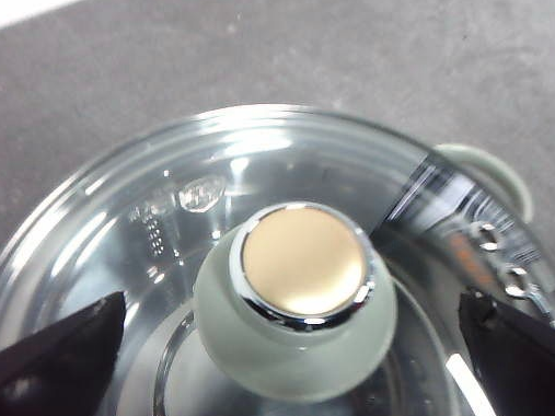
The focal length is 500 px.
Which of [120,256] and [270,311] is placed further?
[120,256]

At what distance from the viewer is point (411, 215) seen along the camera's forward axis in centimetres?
27.0

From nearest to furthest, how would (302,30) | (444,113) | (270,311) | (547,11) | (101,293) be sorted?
1. (270,311)
2. (101,293)
3. (444,113)
4. (302,30)
5. (547,11)

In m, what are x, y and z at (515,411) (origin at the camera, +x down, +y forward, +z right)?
(0.044, 0.106, 0.051)

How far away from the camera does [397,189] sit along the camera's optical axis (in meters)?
0.268

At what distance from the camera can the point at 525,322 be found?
4.21 inches

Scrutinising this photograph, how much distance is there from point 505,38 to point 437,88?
0.414 ft

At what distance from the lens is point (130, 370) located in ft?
0.880

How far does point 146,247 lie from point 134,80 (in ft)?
0.890

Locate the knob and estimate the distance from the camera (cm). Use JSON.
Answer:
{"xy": [300, 309], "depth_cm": 15.2}

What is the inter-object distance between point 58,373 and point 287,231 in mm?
86

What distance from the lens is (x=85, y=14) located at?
534 mm

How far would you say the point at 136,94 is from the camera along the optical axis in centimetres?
46.9

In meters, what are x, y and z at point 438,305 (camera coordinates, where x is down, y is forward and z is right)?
(0.057, 0.286, 0.093)

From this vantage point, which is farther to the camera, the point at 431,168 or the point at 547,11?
the point at 547,11

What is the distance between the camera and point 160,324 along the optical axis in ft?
0.931

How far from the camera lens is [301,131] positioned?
27.0cm

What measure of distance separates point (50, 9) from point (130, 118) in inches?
7.55
